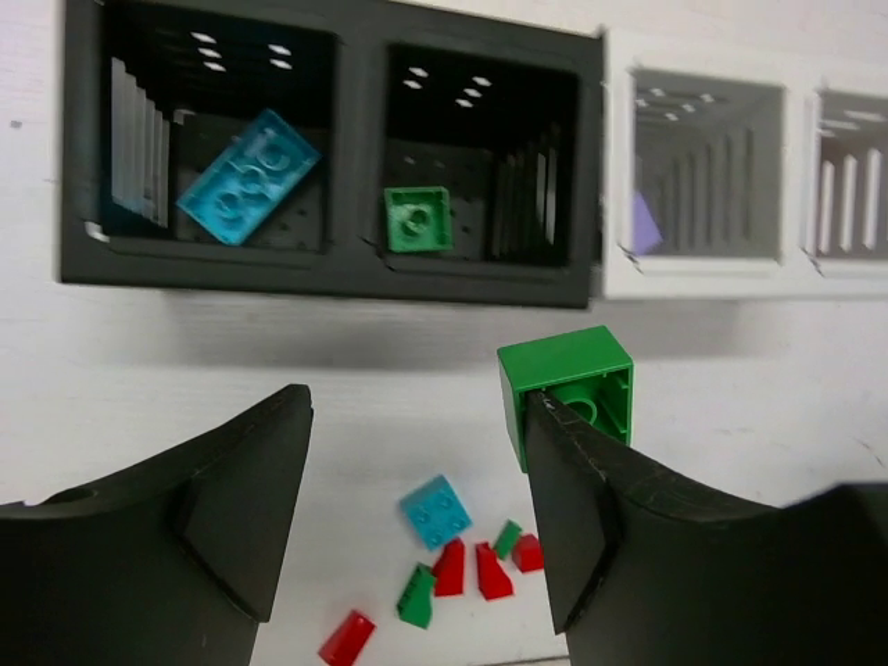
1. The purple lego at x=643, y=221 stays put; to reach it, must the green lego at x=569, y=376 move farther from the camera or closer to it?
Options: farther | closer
farther
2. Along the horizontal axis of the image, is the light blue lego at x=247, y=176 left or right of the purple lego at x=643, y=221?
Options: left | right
left
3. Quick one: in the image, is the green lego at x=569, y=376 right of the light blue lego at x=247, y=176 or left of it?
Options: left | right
right
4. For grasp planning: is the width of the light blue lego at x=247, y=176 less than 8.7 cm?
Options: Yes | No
Yes
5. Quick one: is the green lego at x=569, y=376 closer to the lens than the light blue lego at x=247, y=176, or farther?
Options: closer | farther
closer
